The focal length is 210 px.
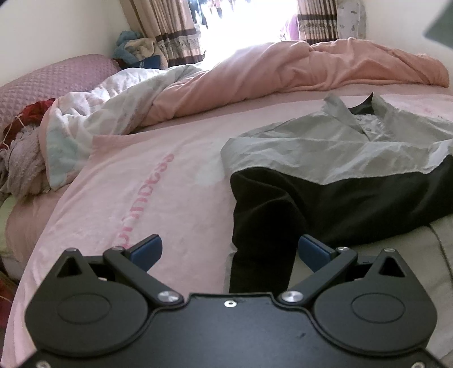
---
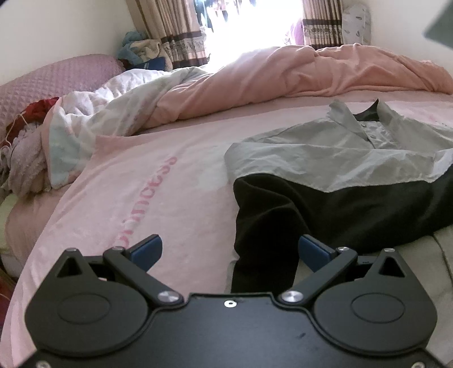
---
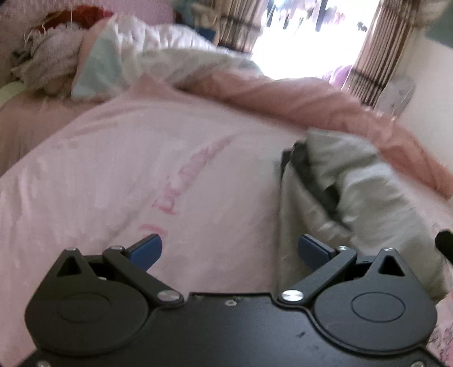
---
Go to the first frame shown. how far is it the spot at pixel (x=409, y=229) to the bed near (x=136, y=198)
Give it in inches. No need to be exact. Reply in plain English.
The spot at pixel (x=409, y=229) and the bed near (x=136, y=198) sit about 15 inches from each other.
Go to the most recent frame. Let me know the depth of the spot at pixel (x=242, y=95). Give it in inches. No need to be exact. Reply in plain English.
Relative to the camera, the spot at pixel (x=242, y=95) sits at a depth of 22 inches.
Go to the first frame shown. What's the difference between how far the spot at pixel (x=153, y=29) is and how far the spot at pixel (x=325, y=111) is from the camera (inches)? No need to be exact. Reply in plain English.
From the camera, the spot at pixel (x=153, y=29) is more distant than the spot at pixel (x=325, y=111) by 50 inches.
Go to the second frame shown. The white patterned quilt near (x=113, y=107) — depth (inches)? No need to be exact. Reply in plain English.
The z-distance from the camera to the white patterned quilt near (x=113, y=107) is 22 inches.
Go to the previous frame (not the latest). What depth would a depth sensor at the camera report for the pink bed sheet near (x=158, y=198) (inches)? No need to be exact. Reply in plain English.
Judging by eye, the pink bed sheet near (x=158, y=198) is 12 inches from the camera.
